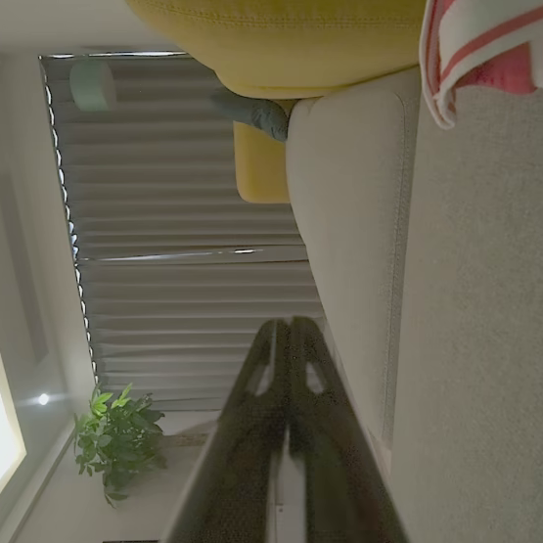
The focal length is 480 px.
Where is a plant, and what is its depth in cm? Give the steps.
Location: (120, 433)
Endpoints: (118, 397), (122, 499)
Size in pixels = √((122 − 118)² + (499 − 397)²) = 102 px
True size ≈ 75.2 cm
Distance from the camera = focal length × true size / size in pixels = 480 × 75.2 / 102 = 353.9 cm
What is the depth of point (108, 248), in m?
3.918
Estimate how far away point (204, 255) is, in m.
3.961
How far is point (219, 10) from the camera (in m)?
0.482
